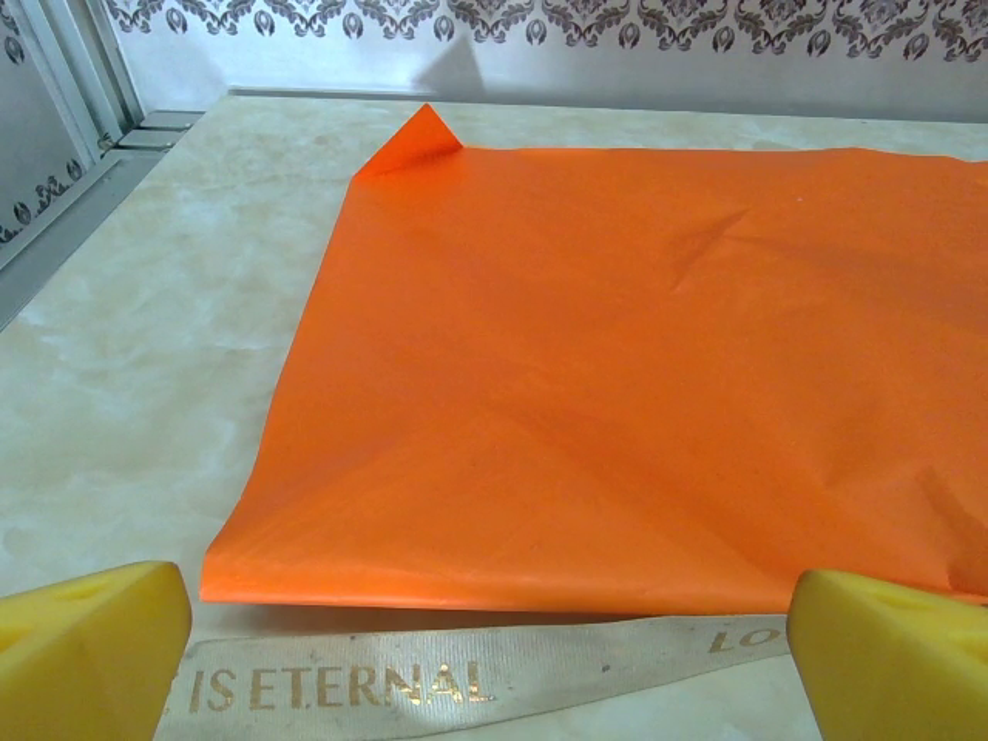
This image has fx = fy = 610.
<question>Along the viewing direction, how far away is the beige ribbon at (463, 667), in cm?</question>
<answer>roughly 15.9 cm</answer>
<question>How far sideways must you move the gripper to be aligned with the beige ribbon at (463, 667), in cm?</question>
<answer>0.6 cm to the left</answer>
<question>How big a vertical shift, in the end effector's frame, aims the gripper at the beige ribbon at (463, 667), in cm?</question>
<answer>6.7 cm down</answer>
